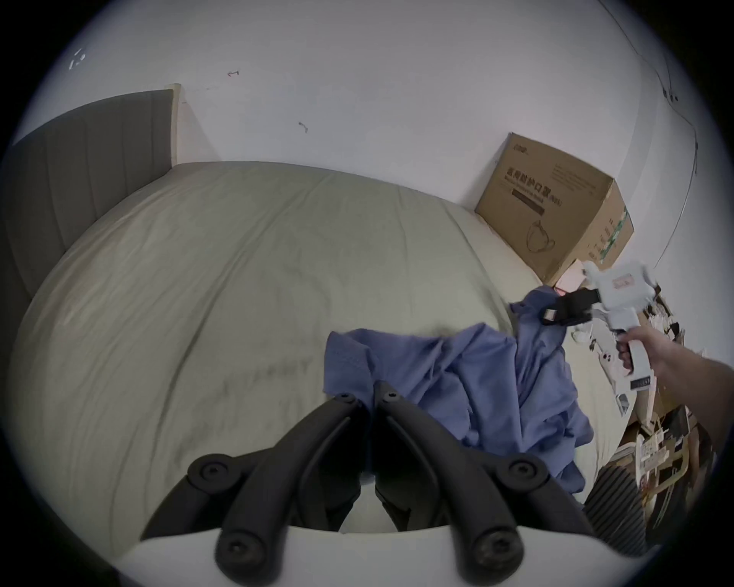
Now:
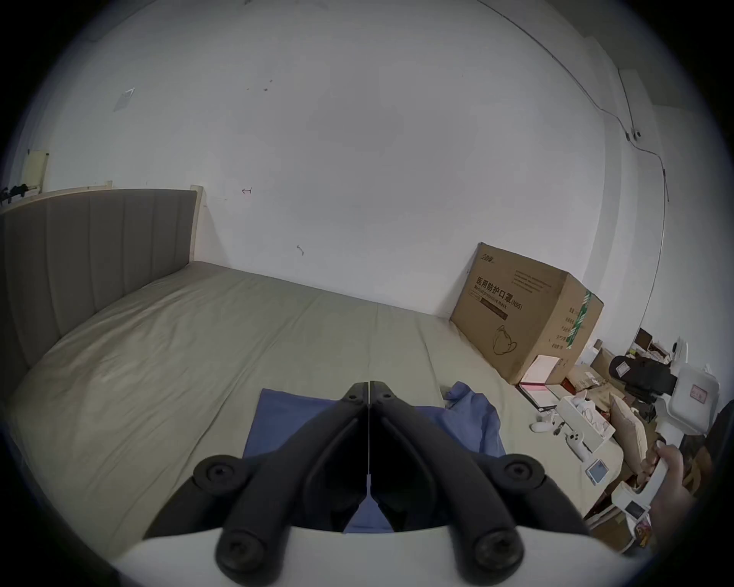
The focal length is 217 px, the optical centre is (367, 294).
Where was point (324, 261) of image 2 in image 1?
[333, 138]
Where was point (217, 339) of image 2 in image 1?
[203, 225]
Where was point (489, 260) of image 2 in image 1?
[522, 151]
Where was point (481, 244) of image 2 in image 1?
[511, 134]
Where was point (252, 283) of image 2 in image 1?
[246, 169]
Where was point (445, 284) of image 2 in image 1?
[471, 170]
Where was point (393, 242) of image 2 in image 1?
[415, 116]
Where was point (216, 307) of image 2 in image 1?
[202, 195]
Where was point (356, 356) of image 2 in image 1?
[387, 231]
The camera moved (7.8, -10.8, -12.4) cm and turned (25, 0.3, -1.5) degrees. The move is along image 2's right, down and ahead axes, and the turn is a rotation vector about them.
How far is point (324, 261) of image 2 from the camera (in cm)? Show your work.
Match in image 1: (333, 138)
Lens distortion: too large to triangulate
Depth ≈ 103.9 cm
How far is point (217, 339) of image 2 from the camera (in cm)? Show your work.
Match in image 1: (203, 225)
Lens distortion: too large to triangulate
Depth ≈ 47.5 cm
